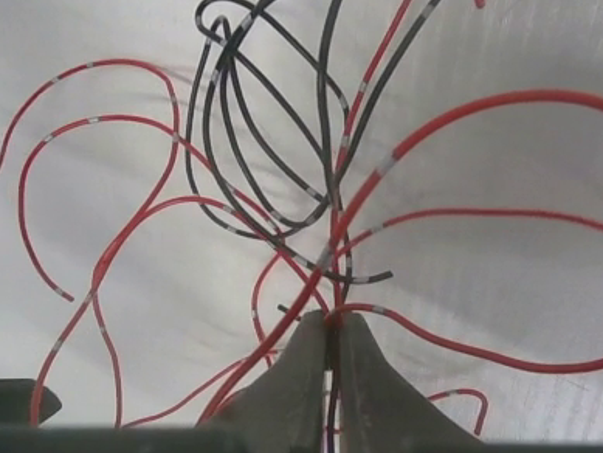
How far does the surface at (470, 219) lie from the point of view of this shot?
144 mm
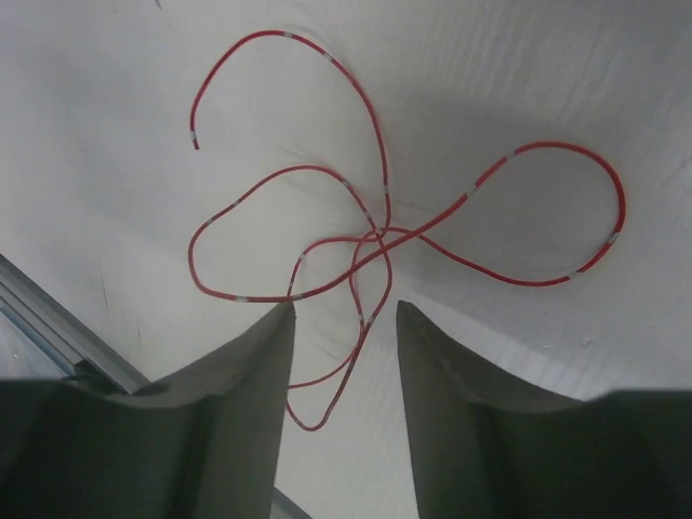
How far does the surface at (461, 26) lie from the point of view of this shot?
118 mm
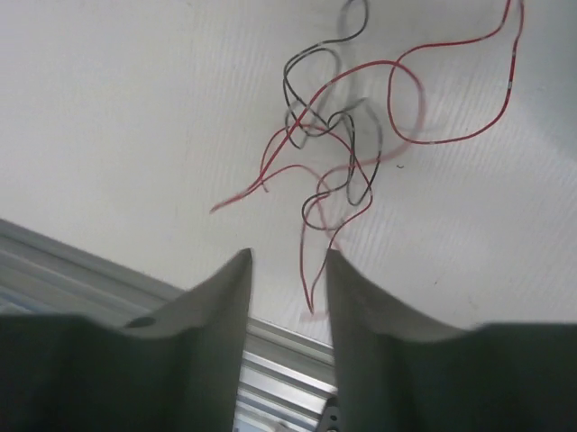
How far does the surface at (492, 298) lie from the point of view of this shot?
243 mm
